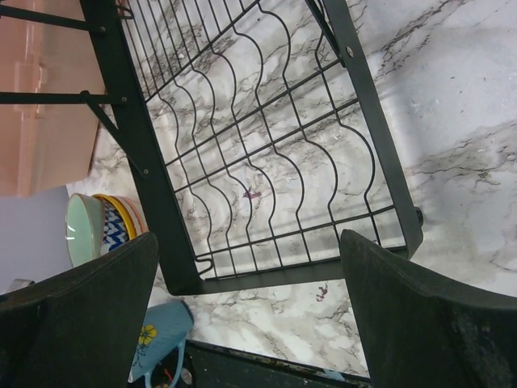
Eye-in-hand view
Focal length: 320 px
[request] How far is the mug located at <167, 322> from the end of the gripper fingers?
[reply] 14.6 inches
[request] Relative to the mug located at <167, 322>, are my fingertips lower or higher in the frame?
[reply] higher
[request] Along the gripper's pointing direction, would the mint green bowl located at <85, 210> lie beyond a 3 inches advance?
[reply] yes
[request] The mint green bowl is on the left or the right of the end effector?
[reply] left
